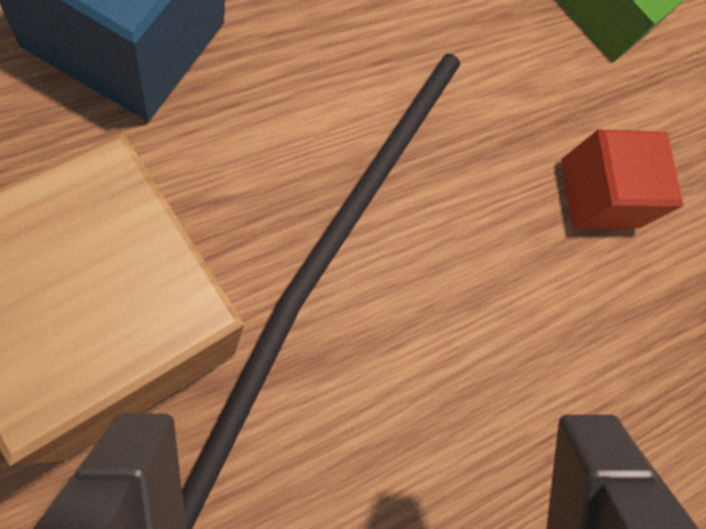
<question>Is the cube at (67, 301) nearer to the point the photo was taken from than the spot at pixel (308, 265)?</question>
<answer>Yes.</answer>
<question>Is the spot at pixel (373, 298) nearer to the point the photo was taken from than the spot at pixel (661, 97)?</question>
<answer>Yes.</answer>
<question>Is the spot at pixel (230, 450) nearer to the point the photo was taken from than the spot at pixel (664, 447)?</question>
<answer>Yes.</answer>
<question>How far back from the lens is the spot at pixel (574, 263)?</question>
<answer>19.4 centimetres.</answer>
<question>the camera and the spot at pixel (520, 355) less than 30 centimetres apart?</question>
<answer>Yes.</answer>
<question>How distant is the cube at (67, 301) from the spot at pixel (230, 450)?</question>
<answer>5.8 centimetres.</answer>
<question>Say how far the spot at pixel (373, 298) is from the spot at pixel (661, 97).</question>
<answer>12.7 centimetres.</answer>
